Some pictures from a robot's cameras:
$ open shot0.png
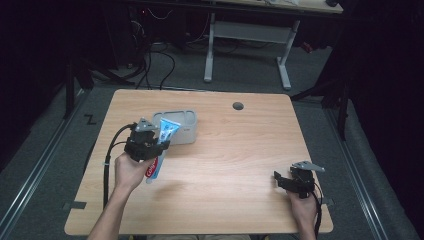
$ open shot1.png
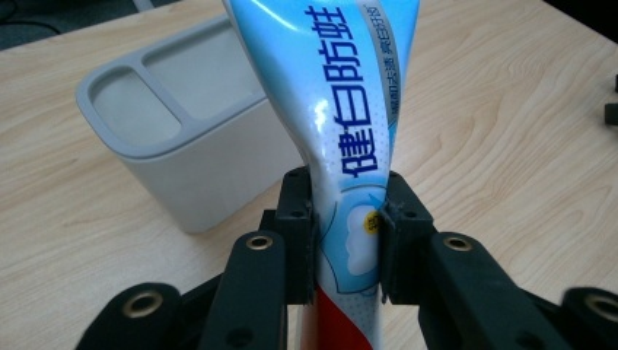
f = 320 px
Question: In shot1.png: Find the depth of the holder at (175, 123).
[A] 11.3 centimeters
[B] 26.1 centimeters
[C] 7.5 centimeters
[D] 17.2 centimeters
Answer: D

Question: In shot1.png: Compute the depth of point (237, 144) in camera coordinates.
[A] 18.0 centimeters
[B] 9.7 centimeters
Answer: A

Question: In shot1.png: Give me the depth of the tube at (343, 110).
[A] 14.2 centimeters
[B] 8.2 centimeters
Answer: B

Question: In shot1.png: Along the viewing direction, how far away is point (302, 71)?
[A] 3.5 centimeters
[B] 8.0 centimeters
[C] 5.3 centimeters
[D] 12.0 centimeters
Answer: B

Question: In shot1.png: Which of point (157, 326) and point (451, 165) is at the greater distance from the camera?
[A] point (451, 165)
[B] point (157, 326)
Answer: A

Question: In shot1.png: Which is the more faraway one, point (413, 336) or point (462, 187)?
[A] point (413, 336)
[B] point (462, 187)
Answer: B

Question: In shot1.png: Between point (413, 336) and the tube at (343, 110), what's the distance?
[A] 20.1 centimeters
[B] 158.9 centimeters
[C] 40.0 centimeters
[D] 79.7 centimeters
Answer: A

